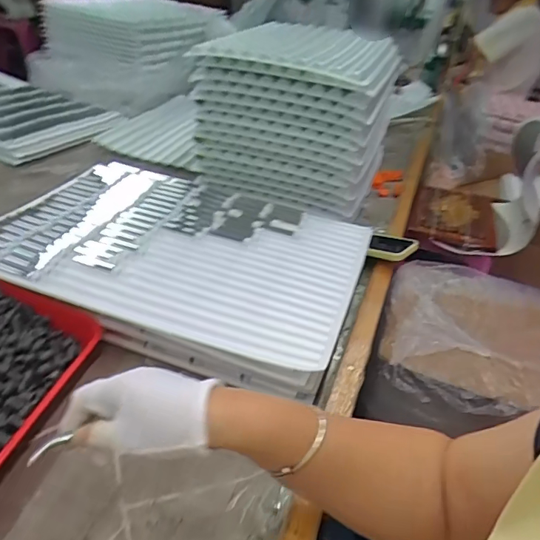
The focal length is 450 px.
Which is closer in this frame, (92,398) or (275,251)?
(92,398)

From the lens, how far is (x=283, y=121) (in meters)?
0.755

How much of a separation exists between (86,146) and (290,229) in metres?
0.625

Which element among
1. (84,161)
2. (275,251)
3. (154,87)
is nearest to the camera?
(275,251)

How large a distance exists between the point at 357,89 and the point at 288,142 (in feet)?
0.486

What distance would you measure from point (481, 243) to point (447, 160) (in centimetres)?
78.0

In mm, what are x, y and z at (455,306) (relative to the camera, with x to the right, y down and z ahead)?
(426, 84, 1030)

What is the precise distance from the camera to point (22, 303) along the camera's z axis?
547mm

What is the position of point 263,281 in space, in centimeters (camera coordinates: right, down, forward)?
(-0.8, 1.5, 58.0)

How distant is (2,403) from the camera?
43.8 cm

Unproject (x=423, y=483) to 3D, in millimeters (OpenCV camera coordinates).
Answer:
(113, 157, 330)

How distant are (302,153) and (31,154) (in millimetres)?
603

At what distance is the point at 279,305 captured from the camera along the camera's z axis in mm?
544

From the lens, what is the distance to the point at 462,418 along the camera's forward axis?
32.51 inches

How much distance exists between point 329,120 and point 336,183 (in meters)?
0.111

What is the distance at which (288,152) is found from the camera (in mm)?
783

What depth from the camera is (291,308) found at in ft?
1.774

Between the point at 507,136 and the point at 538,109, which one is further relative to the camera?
the point at 538,109

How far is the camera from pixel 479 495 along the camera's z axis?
327 mm

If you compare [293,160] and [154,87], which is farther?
[154,87]

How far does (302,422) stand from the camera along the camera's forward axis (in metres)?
0.344

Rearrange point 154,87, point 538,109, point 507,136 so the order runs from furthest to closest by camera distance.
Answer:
point 538,109 > point 507,136 > point 154,87

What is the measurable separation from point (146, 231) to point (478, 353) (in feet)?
2.295
